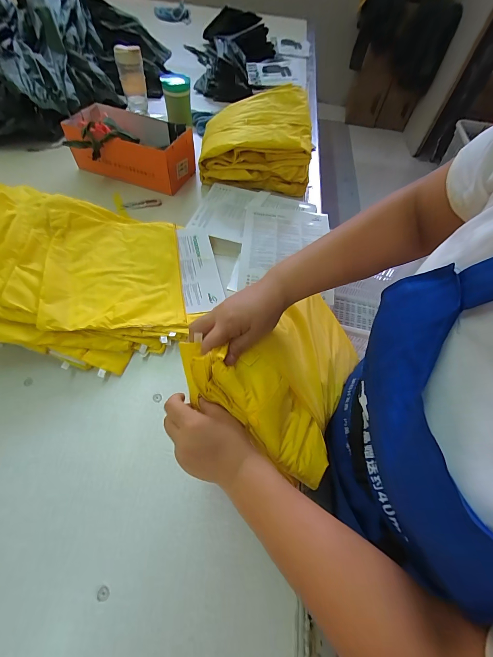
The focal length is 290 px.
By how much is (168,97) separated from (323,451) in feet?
3.177

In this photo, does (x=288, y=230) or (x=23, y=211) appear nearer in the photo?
(x=23, y=211)

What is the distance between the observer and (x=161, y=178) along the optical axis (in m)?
0.742

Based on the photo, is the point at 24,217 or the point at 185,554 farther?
the point at 24,217

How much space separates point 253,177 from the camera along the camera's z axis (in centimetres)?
79.3

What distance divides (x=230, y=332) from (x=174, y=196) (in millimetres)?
603

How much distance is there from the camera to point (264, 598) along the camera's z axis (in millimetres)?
357

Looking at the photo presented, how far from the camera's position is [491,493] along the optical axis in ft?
0.491

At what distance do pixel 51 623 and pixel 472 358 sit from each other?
51.2cm

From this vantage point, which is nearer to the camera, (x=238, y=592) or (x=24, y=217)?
(x=238, y=592)

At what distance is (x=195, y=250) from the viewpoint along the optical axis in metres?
0.628

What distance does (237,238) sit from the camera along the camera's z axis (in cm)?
68.1

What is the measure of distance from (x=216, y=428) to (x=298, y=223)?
1.934 ft

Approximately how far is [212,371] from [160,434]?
19.5 cm

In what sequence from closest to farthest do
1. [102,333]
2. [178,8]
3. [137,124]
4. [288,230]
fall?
[102,333]
[288,230]
[137,124]
[178,8]

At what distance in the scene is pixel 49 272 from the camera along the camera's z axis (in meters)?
0.508

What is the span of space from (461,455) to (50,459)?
1.663 feet

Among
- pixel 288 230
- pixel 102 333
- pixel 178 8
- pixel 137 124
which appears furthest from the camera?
pixel 178 8

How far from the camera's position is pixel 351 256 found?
1.210ft

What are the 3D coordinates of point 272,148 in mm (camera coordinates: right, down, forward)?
(67, -464, 748)

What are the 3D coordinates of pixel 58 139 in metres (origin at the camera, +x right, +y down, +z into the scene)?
(-0.566, -0.569, 0.876)

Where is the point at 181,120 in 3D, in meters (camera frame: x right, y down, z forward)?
(-0.208, -0.662, 0.927)

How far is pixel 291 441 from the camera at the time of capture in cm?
35.1
